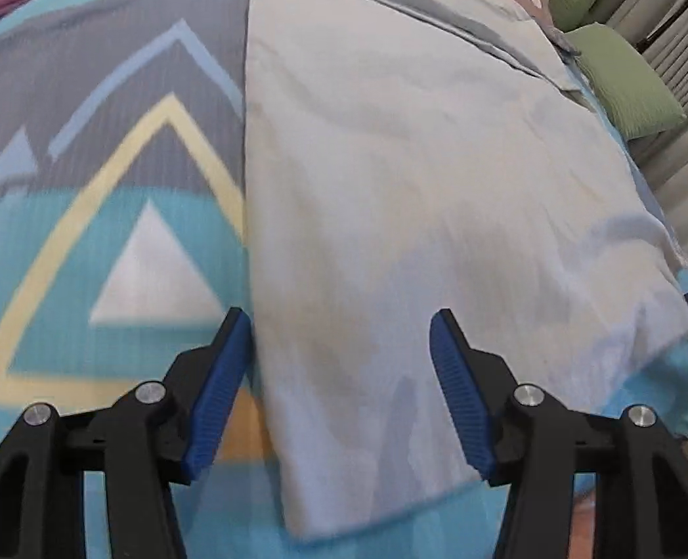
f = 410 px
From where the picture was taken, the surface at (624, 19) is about 1.10 m away.
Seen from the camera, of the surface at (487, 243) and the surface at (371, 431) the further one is the surface at (487, 243).
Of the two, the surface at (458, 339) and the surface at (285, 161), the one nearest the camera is the surface at (458, 339).
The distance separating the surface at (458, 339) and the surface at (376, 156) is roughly 0.10 m.
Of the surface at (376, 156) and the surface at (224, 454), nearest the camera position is the surface at (224, 454).
